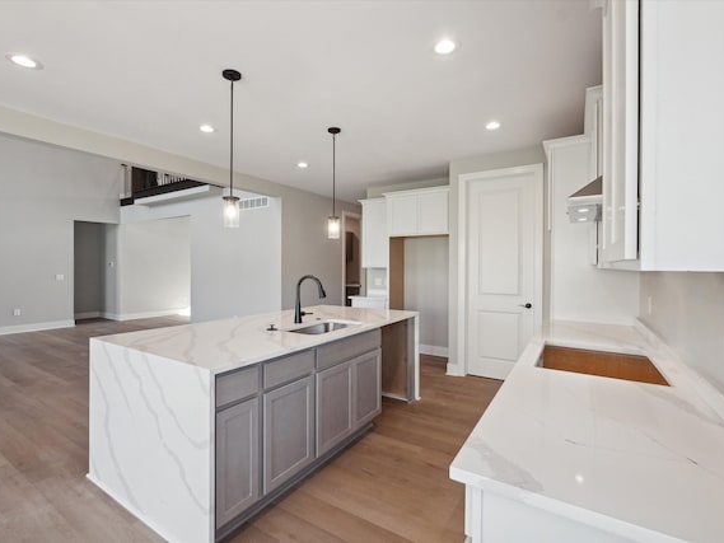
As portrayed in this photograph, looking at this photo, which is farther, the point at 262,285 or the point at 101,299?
the point at 101,299

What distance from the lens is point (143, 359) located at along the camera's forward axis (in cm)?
181

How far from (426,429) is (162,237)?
8.92m

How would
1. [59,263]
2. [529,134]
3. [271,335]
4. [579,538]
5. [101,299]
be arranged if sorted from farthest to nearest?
[101,299] > [59,263] > [529,134] > [271,335] > [579,538]

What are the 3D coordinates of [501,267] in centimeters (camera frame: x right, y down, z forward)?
(160, -5, 421)

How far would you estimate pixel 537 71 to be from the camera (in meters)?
2.49

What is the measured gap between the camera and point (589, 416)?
3.82 ft

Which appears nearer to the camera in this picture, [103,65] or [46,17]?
[46,17]

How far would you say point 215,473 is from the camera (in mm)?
1611

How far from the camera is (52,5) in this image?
5.93ft

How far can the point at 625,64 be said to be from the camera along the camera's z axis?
76 centimetres

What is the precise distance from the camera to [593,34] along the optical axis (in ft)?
6.83

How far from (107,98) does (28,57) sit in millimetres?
556

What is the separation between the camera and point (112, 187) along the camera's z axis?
8453 mm

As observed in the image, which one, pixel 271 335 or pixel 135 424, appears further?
pixel 271 335

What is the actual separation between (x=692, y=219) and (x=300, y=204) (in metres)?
5.86

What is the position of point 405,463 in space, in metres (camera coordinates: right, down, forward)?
(0.29, 1.32, 2.49)

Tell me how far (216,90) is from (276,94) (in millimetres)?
443

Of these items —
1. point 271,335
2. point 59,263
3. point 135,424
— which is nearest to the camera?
point 135,424

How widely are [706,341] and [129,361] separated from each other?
102 inches

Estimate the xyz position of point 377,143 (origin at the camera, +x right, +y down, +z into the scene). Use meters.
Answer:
(0.15, -1.37, 3.86)

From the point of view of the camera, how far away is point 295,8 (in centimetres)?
185

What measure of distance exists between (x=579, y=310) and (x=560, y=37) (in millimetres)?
1937
